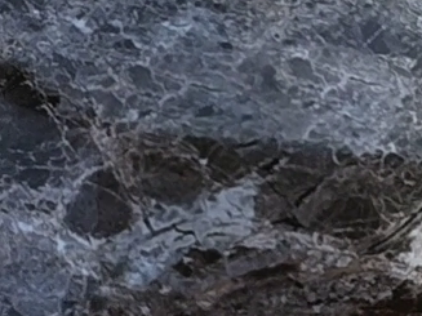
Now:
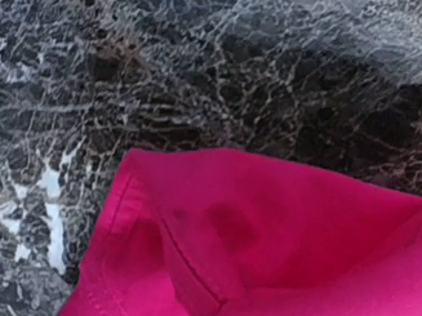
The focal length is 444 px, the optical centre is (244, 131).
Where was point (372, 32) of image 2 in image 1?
out of view
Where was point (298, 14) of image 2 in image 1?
out of view
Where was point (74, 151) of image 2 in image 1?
out of view
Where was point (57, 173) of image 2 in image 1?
out of view
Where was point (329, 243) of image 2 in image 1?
out of view
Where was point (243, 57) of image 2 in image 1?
out of view
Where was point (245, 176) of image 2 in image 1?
out of view
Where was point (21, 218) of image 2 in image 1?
out of view
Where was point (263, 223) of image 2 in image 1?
out of view
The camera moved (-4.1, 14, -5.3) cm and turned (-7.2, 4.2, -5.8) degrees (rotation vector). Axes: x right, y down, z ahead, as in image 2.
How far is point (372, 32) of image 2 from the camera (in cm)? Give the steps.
Same point in image 1: out of view, so can't triangulate
Depth ~ 16.5 cm
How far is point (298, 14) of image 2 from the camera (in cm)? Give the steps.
Same point in image 1: out of view, so can't triangulate
Depth ~ 16.1 cm
